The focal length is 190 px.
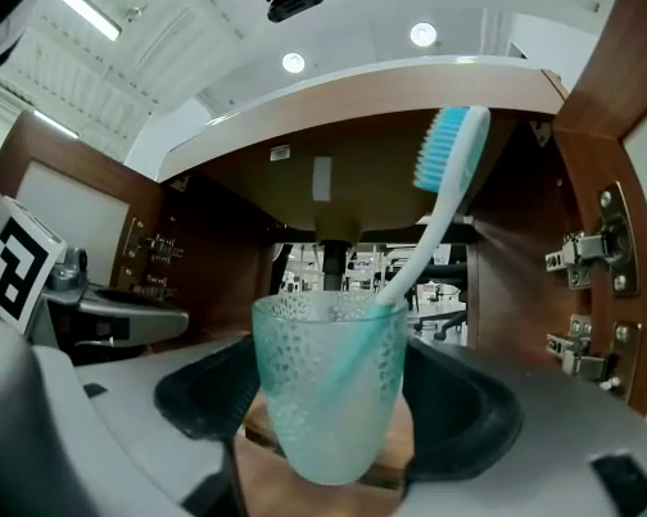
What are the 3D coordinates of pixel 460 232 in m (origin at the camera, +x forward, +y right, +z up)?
(0.384, 0.314, 0.055)

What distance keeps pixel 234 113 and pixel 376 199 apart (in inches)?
9.19

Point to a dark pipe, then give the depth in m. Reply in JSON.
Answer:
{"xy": [331, 263], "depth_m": 0.309}

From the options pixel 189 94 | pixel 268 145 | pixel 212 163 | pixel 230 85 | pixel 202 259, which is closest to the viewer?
pixel 268 145

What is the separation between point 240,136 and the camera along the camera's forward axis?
0.615ft

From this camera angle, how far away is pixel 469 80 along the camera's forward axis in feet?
0.319

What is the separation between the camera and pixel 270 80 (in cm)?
400.5

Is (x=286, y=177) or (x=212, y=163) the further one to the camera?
(x=286, y=177)

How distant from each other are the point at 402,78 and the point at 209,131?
0.262m

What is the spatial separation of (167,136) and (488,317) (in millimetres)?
3978

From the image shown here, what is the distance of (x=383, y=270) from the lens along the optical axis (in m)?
1.544

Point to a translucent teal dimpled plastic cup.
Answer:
[331,386]

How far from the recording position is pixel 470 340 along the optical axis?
350 mm

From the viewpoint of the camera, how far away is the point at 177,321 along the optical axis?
159 millimetres

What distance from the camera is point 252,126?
184mm

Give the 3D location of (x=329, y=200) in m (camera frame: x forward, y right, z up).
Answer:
(0.261, 0.008, 0.080)

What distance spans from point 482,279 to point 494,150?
0.243 meters

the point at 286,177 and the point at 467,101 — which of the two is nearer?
the point at 467,101

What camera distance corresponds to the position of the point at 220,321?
1.408 ft

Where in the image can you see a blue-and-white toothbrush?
(443, 194)
